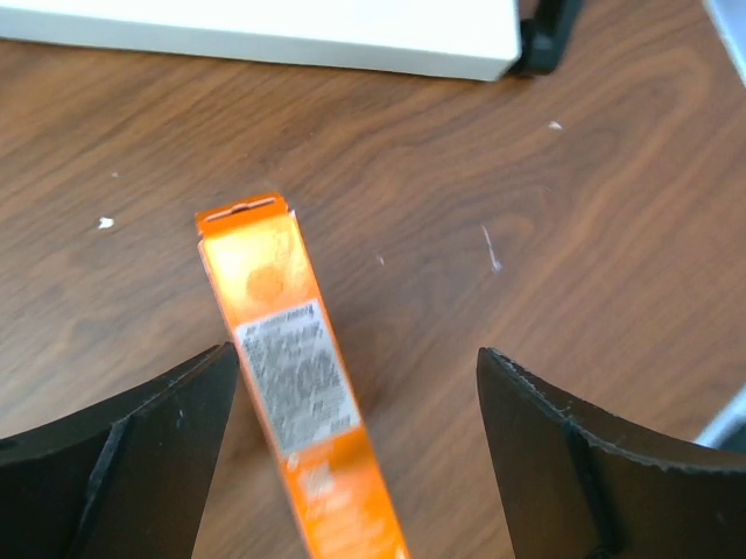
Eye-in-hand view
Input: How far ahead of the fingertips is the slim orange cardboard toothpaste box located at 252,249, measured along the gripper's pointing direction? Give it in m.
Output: about 0.045 m
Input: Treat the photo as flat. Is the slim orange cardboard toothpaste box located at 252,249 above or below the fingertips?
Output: above
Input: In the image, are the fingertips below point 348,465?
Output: nope
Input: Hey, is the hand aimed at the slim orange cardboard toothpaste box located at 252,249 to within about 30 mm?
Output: nope
